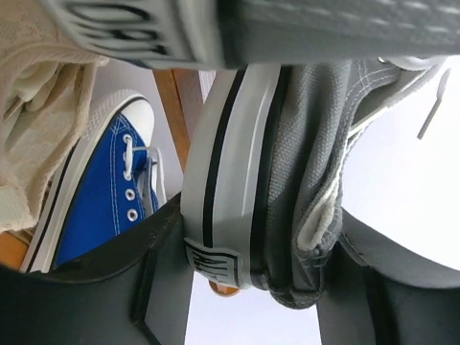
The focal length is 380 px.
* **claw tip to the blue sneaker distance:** 188 mm
